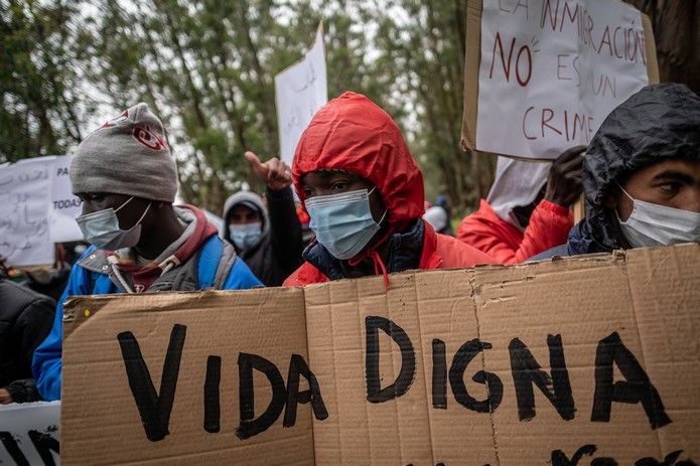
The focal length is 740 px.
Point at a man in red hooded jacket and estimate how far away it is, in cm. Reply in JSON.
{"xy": [365, 199], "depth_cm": 120.8}
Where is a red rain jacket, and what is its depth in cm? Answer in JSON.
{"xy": [383, 167], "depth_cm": 123.4}
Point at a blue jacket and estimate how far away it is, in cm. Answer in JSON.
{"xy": [106, 286], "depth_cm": 132.6}
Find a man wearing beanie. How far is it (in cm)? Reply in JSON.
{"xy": [135, 228], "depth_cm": 136.3}
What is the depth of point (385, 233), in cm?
126.7
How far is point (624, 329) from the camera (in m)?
0.871
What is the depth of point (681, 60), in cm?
159.3
